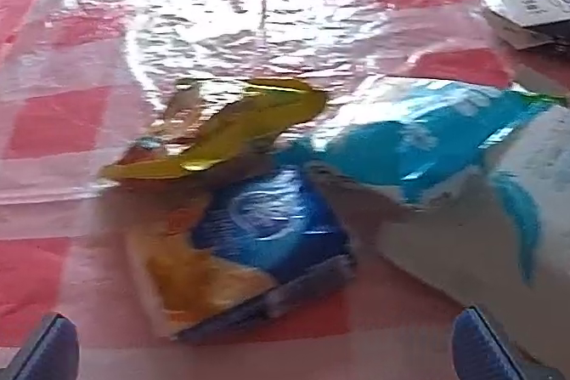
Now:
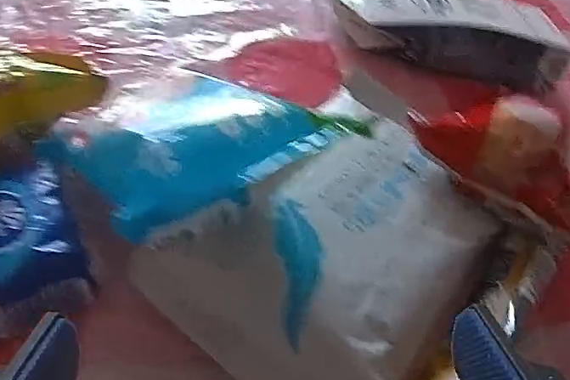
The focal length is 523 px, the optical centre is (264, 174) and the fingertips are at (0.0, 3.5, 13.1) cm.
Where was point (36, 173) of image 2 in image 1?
[282, 175]
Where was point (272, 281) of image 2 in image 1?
[504, 234]
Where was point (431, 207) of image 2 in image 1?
out of view
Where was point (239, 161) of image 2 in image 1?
[478, 133]
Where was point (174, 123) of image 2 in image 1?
[422, 111]
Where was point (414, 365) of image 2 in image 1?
out of view
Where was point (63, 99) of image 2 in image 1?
[289, 114]
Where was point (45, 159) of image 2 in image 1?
[286, 163]
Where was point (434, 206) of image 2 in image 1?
out of view
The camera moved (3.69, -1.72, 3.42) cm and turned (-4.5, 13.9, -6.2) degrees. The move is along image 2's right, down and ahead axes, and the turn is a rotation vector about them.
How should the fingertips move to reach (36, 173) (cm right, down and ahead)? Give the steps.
Match in image 1: (282, 175)
Lens distortion: too large to triangulate
Depth ≈ 16.7 cm
Right of the camera ≈ -7.8 cm
Down from the camera ≈ 0.0 cm
From the fingertips = (right, down, depth) - fingertips = (-7.8, 0.0, 16.7) - (0.0, 3.5, 13.1) = (-7.8, -3.5, 3.6) cm
Between the fingers? no
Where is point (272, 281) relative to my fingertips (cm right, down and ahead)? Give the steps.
Match in image 1: (504, 234)
Lens distortion: too large to triangulate
Depth ≈ 15.0 cm
Right of the camera = (x - centre x) × depth / focal length = (272 - 264) × 15.0 / 523 = 0.2 cm
Down from the camera = (y - centre y) × depth / focal length = (281 - 174) × 15.0 / 523 = 3.1 cm
From the fingertips = (right, down, depth) - fingertips = (0.2, 3.1, 15.0) - (0.0, 3.5, 13.1) = (0.2, -0.4, 1.9) cm
Between the fingers? no
